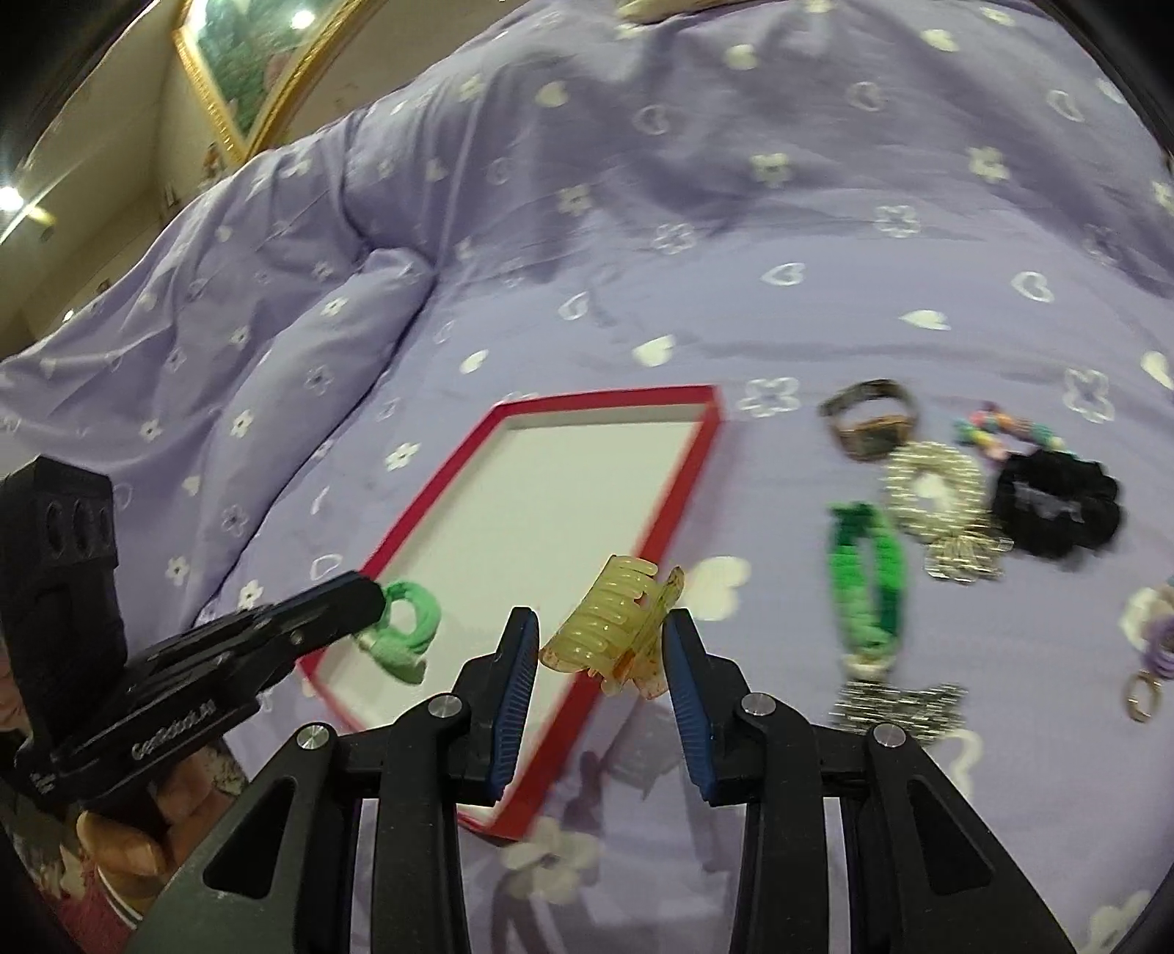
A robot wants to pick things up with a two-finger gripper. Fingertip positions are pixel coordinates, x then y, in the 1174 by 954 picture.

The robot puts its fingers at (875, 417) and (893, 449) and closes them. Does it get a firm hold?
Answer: Yes

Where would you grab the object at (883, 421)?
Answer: [[875, 410], [897, 456]]

